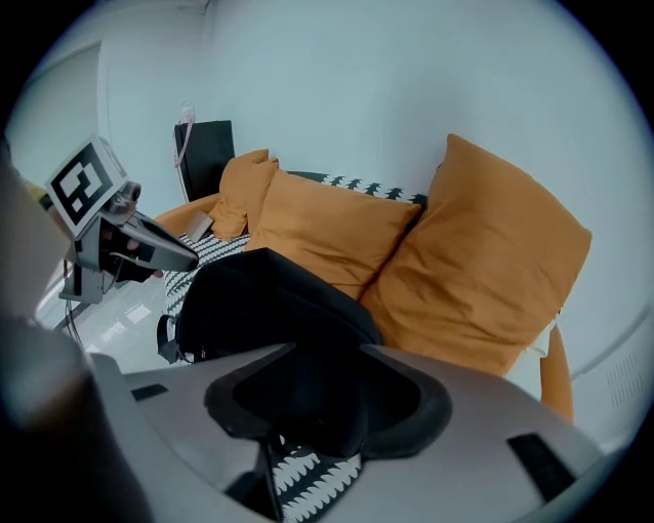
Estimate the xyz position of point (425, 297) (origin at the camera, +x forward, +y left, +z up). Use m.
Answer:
(0.234, -0.169, -0.062)

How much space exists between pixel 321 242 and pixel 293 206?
14.5 centimetres

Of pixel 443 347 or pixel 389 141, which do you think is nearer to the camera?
pixel 443 347

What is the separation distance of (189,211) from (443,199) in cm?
114.3

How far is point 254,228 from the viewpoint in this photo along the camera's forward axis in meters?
0.66

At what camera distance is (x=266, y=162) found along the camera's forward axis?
1.818ft

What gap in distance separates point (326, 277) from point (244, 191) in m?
0.59

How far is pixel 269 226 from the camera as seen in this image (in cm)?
48.0

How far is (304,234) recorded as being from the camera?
1.305 feet

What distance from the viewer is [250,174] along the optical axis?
600 millimetres

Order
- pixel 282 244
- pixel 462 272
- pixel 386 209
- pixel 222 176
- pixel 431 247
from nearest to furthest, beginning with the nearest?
pixel 462 272, pixel 431 247, pixel 386 209, pixel 282 244, pixel 222 176

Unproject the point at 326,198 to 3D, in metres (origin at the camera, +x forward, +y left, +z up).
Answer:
(0.379, 0.001, 0.161)

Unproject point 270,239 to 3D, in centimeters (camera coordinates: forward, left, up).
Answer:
(46.7, 17.9, 7.0)

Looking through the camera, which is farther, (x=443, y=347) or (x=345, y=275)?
(x=345, y=275)

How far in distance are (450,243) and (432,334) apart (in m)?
0.15

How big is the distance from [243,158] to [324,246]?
71.2cm

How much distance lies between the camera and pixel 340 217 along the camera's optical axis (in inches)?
13.86

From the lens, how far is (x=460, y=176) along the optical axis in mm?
200

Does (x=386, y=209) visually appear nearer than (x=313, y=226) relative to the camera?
Yes

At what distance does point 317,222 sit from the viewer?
1.238 ft

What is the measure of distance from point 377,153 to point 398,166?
7.3 centimetres

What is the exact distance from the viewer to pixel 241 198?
0.66 m

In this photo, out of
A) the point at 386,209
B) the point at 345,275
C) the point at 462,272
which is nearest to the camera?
the point at 462,272
